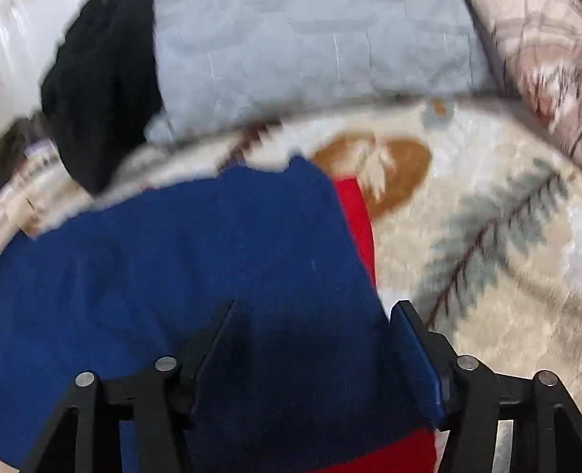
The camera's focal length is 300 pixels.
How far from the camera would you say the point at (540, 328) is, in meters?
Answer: 0.109 meters.
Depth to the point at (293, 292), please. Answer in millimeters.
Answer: 144 millimeters.
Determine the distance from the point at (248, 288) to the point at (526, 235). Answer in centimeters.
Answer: 17.2 centimeters.
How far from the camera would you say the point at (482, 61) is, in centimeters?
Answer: 25.5 centimeters.
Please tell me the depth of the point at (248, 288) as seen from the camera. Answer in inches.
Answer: 5.9 inches.
